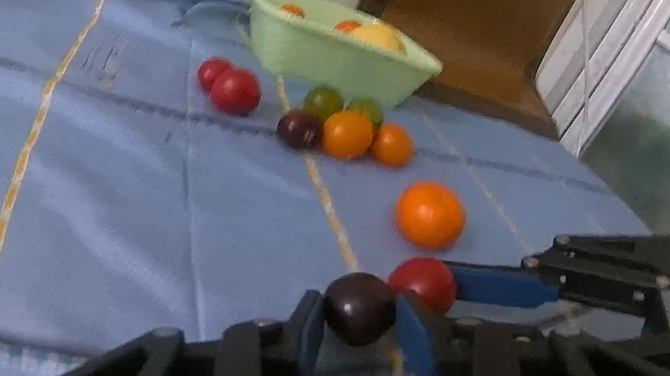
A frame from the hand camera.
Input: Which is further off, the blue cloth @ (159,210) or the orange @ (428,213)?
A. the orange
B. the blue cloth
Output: A
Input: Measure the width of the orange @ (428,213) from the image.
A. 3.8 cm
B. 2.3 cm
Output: A
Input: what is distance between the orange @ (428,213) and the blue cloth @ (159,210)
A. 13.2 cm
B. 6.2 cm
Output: A
